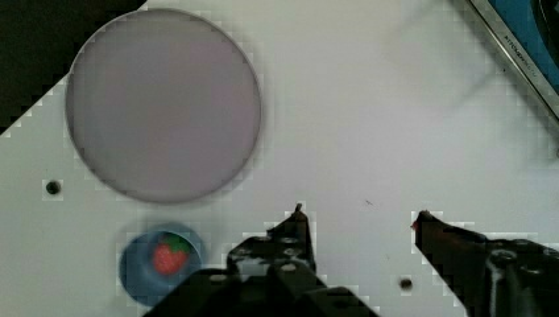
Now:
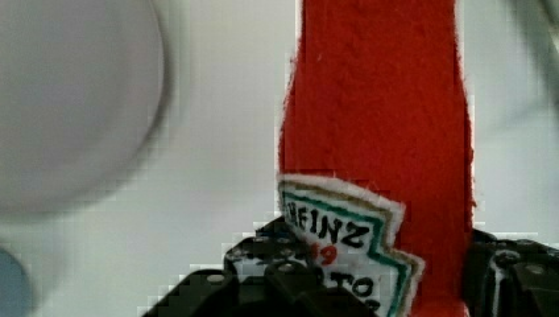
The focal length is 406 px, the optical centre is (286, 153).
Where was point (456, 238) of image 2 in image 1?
moved
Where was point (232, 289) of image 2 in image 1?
on the gripper
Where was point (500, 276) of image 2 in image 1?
on the gripper
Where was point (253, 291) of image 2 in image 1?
on the gripper
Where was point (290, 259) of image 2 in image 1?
on the gripper
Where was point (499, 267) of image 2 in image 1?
on the gripper
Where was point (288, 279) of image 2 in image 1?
on the gripper
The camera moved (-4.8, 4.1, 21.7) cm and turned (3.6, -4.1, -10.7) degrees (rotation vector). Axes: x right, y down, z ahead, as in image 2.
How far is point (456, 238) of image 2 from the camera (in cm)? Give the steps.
Match in image 1: it moved, so can't triangulate
Depth ≈ 13.2 cm
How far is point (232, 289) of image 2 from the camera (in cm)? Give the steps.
Match in image 1: it moves with the camera, so can't triangulate
Depth ≈ 10.1 cm
